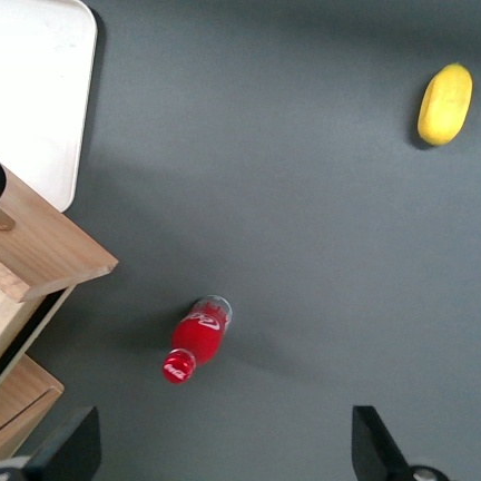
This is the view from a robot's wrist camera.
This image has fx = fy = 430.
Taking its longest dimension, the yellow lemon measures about 92 mm.
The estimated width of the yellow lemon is 51 mm.
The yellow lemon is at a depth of 474 mm.
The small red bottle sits 448 mm from the camera.
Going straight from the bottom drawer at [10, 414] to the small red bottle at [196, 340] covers 267 mm.
